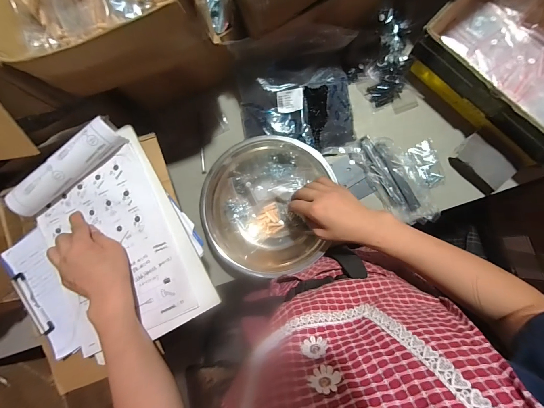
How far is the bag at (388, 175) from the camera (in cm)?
48.8
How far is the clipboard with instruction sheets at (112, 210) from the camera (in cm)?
40.4
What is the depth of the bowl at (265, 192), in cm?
50.5
